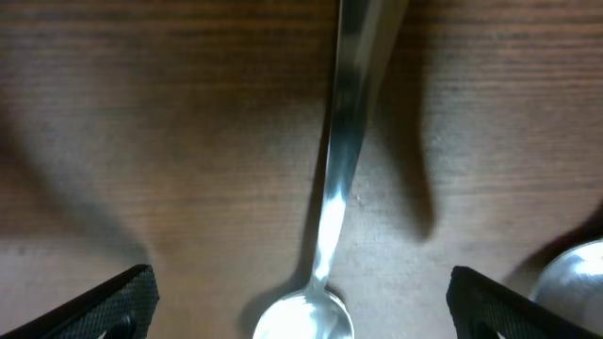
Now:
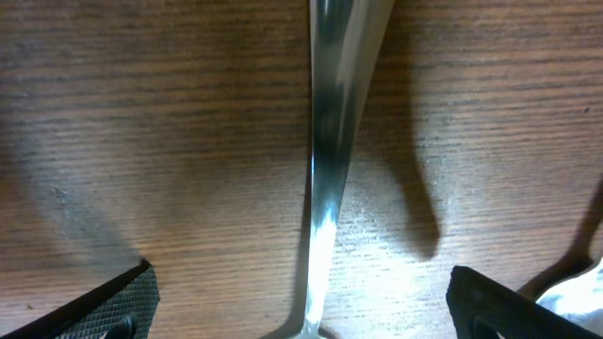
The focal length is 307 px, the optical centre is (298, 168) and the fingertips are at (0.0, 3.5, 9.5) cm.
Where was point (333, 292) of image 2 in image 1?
[341, 250]
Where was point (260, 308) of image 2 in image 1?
[265, 264]
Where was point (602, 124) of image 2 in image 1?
out of view
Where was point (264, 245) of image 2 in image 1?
[272, 195]
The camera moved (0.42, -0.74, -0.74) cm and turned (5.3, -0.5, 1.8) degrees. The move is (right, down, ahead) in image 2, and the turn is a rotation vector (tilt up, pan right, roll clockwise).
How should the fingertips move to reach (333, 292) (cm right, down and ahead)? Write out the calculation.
In image 1: (341, 250)
Lens distortion: small
Corrected for the turn = (341, 250) rotated by (-5.3, 0.5, -1.8) degrees = (348, 280)
Shift in x = 348 - 333 = 15 px
Pixels from centre = 348 - 298 = 50 px
Depth = (focal length * move right - pixels from centre * move ahead) / shift = (307 * 0.42 - 50 * (-0.74)) / 15 = (128.94 - (-37)) / 15 = 165.94 / 15 = 11.1 cm
Right of the camera = (x - centre x) * depth / focal length = (333 - 298) * 11.1 / 307 = 1.3 cm
Down from the camera = (y - centre y) * depth / focal length = (292 - 168) * 11.1 / 307 = 4.5 cm
Offset = (right, down, depth) - fingertips = (1.3, 4.5, 11.1) - (0.0, 3.5, 9.5) = (1.3, 1.0, 1.6) cm
Would the fingertips close on that exact spot? maybe
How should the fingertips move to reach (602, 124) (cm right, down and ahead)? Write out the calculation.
In image 1: out of view, so can't triangulate
Estimated depth ~ 8.4 cm
Right of the camera = (x - centre x) * depth / focal length = (602 - 298) * 8.4 / 307 = 8.3 cm
Down from the camera = (y - centre y) * depth / focal length = (124 - 168) * 8.4 / 307 = -1.2 cm
Offset = (right, down, depth) - fingertips = (8.3, -1.2, 8.4) - (0.0, 3.5, 9.5) = (8.3, -4.7, -1.1) cm
Would the fingertips close on that exact spot? no
